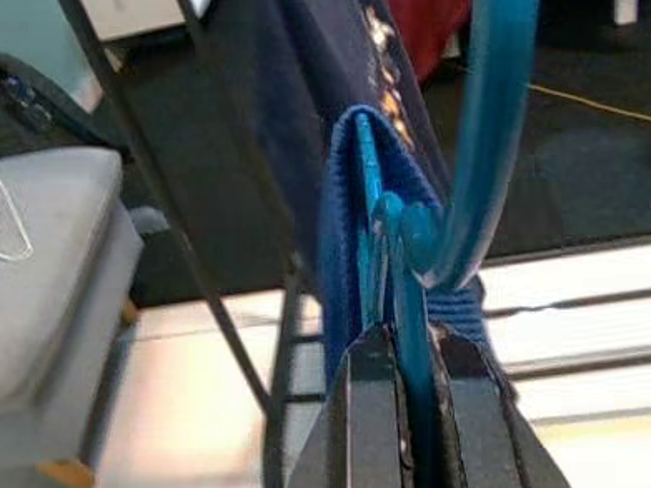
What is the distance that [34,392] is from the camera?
0.817 metres

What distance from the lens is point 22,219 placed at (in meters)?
0.971

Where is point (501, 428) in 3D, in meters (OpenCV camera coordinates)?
(0.020, 0.021, 0.077)

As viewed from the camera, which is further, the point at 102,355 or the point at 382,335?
the point at 102,355

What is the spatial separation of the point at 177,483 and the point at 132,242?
40.8 centimetres

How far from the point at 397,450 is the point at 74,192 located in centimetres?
101.0

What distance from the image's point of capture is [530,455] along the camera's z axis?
2.95 inches

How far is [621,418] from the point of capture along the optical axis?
88.0cm

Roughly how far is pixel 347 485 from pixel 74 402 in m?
0.929

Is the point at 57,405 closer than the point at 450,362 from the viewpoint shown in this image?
No

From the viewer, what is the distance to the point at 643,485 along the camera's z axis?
807 mm

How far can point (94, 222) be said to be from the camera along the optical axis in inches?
38.58

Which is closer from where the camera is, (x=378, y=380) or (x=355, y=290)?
(x=378, y=380)

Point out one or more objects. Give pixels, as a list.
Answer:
- blue hanger (482, 95)

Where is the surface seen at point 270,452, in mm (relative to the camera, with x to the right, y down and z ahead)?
(-69, 261, 845)

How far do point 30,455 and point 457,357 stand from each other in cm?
91.7

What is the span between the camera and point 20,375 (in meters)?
0.793

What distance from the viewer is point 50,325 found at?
2.761ft
